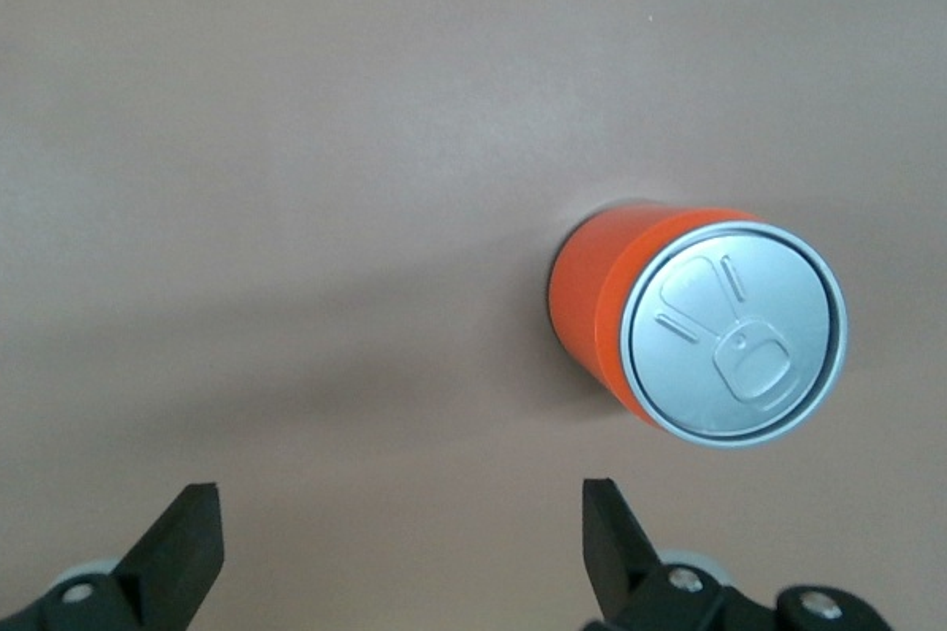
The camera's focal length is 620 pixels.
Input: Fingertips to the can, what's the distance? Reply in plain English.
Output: About 0.335 m straight-line.
